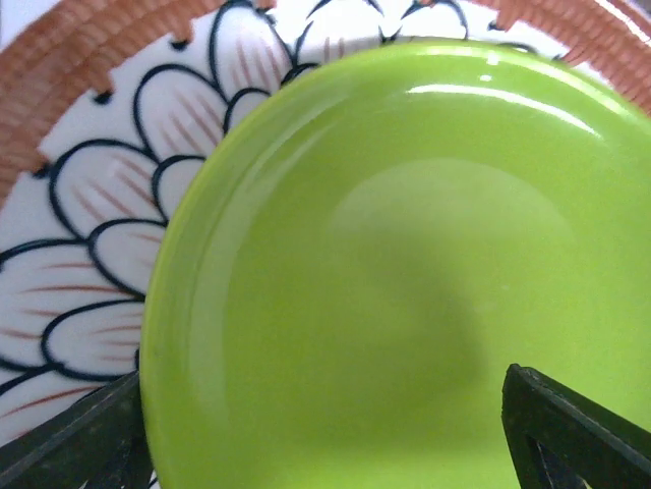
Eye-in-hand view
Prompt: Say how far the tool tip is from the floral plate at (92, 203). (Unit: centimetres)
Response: 7.1 centimetres

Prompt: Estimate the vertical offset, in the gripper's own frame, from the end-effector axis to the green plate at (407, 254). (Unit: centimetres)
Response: up: 2.5 centimetres

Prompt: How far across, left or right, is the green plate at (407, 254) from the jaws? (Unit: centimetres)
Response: right: 2.0 centimetres

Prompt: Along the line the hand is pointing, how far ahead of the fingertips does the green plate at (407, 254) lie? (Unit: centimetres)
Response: 2.4 centimetres

